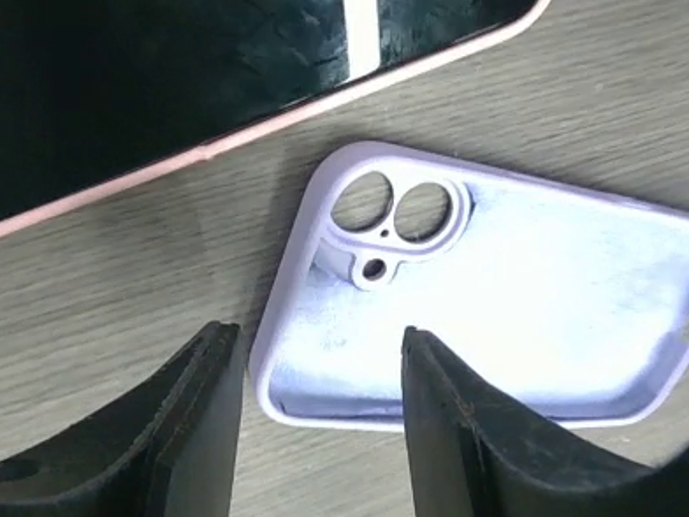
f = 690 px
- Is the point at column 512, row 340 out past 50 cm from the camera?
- nope
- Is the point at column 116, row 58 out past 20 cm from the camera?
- nope
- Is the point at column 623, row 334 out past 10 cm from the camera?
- yep
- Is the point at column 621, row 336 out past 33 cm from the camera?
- nope
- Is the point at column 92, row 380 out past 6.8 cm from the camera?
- yep
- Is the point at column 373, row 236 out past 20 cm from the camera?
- nope
